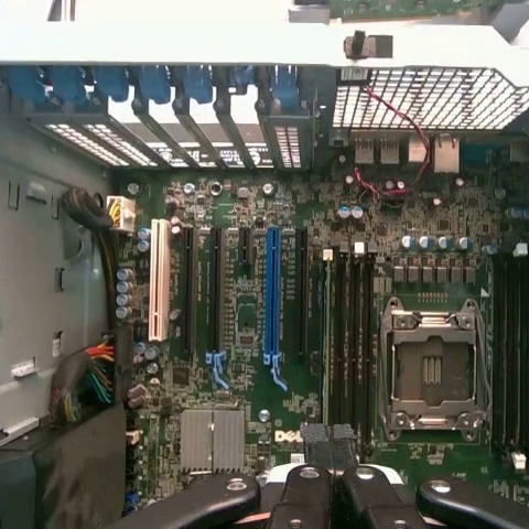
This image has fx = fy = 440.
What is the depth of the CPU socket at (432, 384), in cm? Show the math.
True size ≈ 8.4 cm
Edge pixels: (431, 429), (435, 312)
Apparent size = √((435 - 431)² + (429 - 312)²) = 117 px
Depth = focal length · true size / apparent size = 440 · 8.4 / 117 = 31.6 cm
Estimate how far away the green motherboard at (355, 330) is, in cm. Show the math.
True size ≈ 27.3 cm
Edge pixels: (136, 332), (510, 330)
Apparent size = √((510 - 136)² + (332 - 330)²) = 374 px
Depth = focal length · true size / apparent size = 440 · 27.3 / 374 = 32.1 cm
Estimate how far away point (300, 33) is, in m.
0.171
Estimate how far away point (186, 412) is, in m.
0.310
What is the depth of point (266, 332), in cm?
31.1
